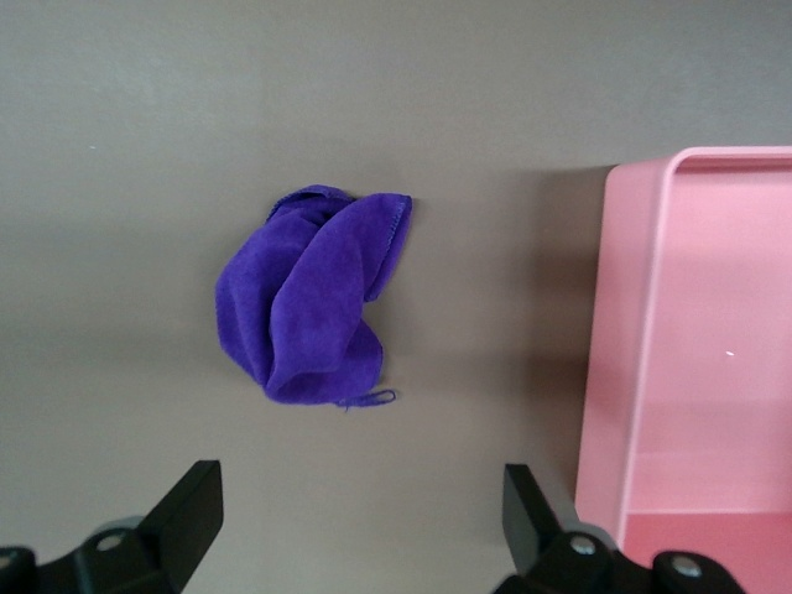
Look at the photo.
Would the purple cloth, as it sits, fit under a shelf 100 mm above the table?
yes
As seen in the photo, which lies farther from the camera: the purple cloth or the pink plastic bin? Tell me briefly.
The pink plastic bin.
